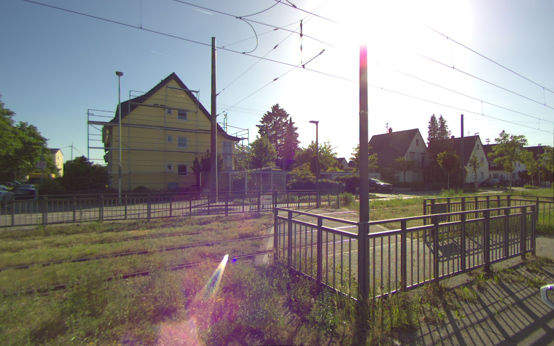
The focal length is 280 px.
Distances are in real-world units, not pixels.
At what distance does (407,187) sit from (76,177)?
116 ft

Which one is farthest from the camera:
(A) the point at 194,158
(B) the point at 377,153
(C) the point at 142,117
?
(B) the point at 377,153

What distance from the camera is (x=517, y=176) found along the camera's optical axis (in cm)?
6748

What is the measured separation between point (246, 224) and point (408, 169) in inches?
1635

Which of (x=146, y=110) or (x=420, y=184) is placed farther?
(x=420, y=184)

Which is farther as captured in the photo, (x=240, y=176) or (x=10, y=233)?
(x=240, y=176)

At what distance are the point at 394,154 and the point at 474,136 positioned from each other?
2341cm

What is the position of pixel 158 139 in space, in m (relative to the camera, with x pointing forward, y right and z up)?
(27.82, -11.78, 3.40)

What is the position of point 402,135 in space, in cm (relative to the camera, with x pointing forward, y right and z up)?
(4691, 2035, 627)

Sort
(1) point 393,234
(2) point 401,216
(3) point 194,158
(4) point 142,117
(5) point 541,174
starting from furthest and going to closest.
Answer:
(5) point 541,174
(3) point 194,158
(4) point 142,117
(2) point 401,216
(1) point 393,234

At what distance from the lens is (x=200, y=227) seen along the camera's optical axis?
8834 millimetres

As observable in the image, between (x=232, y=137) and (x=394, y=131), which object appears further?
(x=394, y=131)

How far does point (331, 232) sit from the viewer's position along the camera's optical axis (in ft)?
26.6

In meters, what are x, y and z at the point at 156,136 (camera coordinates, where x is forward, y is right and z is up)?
(27.71, -11.97, 3.58)

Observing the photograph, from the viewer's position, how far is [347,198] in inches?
646

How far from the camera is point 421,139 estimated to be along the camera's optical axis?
47.0 m

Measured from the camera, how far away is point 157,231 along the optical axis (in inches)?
333

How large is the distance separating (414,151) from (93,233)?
46.8 m

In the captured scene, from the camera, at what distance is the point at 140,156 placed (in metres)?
27.0

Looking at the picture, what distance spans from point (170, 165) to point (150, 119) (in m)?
4.59

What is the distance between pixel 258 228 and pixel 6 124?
53676 mm

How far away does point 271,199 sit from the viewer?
12.6 meters

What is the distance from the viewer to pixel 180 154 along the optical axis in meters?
28.9
